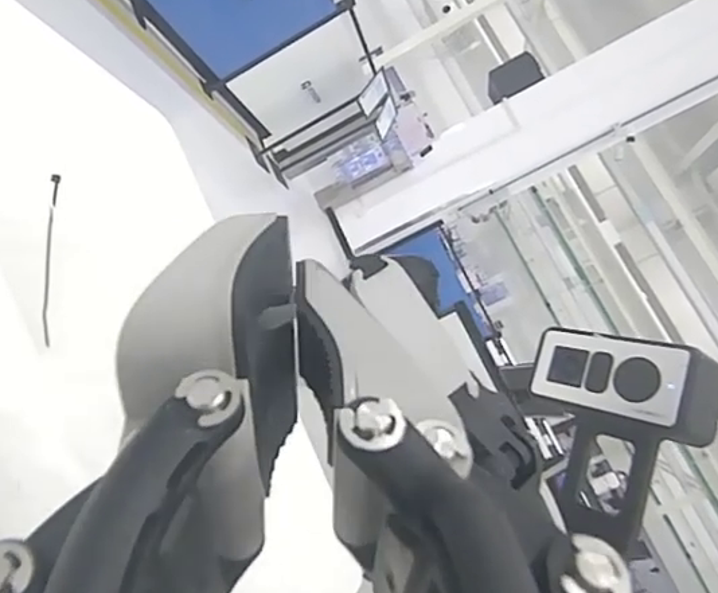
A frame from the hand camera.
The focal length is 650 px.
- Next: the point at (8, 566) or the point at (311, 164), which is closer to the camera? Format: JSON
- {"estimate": "point at (8, 566)"}
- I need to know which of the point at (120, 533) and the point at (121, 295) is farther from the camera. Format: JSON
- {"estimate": "point at (121, 295)"}
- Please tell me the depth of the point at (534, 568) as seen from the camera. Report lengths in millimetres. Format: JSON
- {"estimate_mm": 83}
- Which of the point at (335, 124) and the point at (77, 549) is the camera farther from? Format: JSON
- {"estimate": "point at (335, 124)"}
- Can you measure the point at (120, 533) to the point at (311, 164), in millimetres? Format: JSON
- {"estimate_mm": 3979}
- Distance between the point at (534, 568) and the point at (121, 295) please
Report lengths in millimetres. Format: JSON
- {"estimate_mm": 427}
